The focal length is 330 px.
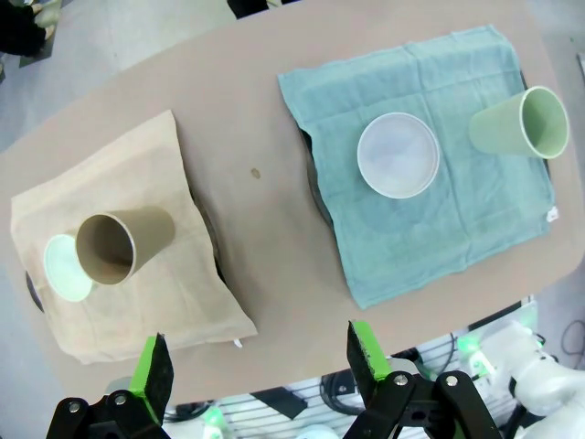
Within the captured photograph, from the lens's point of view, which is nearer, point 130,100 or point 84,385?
point 130,100

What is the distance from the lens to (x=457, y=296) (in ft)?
1.646

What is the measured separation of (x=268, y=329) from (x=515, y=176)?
0.484 m

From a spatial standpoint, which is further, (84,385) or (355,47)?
(84,385)

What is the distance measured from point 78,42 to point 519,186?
6.190 ft

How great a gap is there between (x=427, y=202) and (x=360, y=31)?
0.283 m

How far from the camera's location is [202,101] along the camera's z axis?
0.468 m

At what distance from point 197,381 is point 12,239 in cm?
48.4

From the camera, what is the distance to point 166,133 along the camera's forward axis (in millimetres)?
462

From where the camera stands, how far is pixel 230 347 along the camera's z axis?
0.533 metres

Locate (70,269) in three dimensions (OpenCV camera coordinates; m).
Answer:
(-0.379, 0.076, 0.499)

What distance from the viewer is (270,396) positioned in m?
0.695

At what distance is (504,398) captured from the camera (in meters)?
0.681

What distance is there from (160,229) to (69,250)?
0.706 feet

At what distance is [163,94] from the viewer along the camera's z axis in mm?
469

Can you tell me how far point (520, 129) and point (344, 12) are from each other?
0.315 m

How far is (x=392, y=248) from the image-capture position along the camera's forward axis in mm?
479

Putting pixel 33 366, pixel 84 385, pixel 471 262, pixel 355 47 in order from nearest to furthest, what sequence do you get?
pixel 355 47
pixel 471 262
pixel 84 385
pixel 33 366

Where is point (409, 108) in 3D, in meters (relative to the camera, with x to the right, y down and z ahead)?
(0.184, -0.174, 0.447)

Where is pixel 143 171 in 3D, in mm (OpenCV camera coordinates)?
(-216, -84, 472)

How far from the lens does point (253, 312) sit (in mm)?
520

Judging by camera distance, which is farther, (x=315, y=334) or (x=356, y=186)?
(x=315, y=334)

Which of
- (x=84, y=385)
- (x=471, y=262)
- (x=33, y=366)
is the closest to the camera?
(x=471, y=262)
